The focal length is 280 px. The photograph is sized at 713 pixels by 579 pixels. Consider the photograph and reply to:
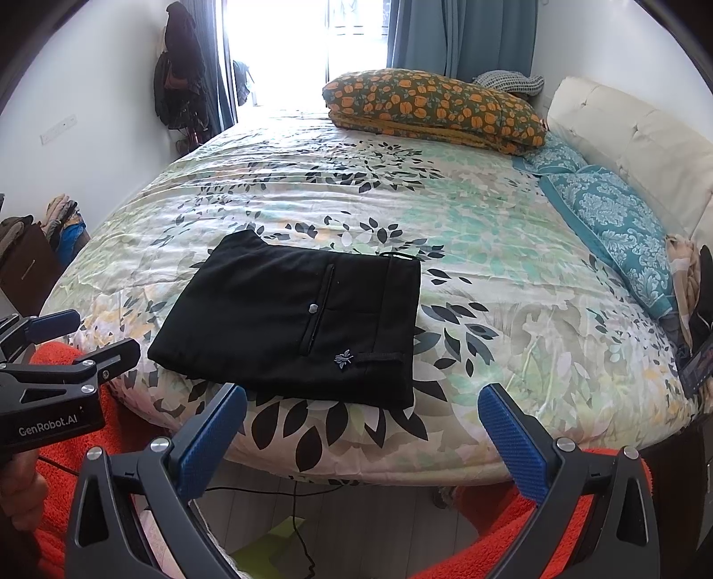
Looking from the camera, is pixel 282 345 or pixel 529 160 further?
pixel 529 160

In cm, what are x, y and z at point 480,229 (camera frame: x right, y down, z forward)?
(26.1, -16.9, 54.3)

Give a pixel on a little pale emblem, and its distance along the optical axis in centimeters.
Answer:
(344, 357), 26.8 centimeters

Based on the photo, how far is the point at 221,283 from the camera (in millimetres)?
334

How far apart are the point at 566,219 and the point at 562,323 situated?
1.615 feet

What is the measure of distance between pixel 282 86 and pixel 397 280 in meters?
3.582

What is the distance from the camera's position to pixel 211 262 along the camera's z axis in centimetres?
36.9

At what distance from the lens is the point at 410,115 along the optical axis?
880 millimetres

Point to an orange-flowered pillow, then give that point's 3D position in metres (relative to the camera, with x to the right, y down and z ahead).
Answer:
(432, 106), at (0.280, -0.781, 0.836)

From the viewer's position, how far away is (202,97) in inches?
63.77

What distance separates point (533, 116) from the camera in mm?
768

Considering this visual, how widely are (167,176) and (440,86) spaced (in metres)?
1.119

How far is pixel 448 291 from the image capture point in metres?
0.406

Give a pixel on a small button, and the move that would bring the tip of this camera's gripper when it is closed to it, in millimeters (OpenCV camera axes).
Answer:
[313,307], offset (-55, -35, 178)

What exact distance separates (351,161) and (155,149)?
7.584ft

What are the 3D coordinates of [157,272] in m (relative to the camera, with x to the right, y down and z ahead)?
(-0.384, -0.064, 0.410)

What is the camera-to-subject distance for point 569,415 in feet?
0.845

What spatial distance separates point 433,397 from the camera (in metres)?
0.292

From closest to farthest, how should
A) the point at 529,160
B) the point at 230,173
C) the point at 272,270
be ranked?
the point at 272,270 → the point at 230,173 → the point at 529,160

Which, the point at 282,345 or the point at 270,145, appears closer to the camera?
the point at 282,345

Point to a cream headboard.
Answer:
[632, 138]
